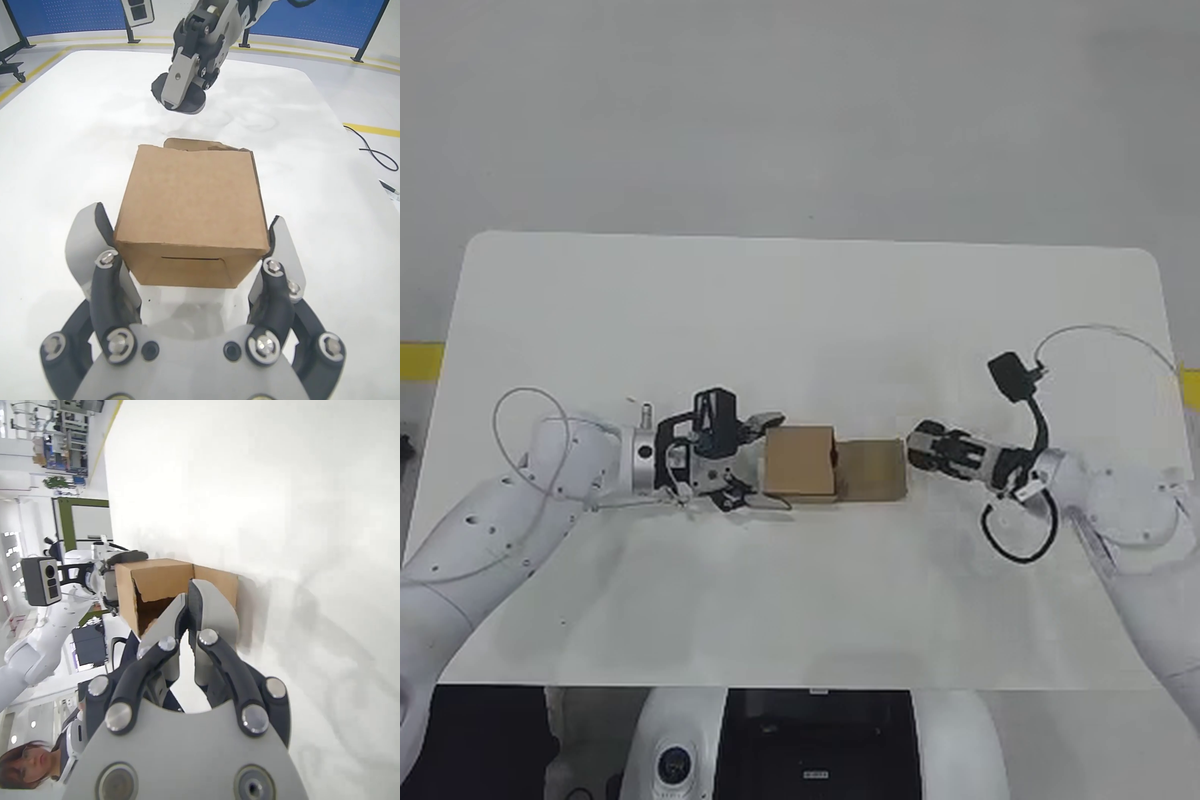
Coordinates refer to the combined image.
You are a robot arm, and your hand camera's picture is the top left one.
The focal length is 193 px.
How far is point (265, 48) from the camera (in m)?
2.332
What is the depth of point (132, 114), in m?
0.304
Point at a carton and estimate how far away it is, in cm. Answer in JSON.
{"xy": [190, 209], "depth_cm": 10.0}
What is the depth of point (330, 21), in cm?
206.3
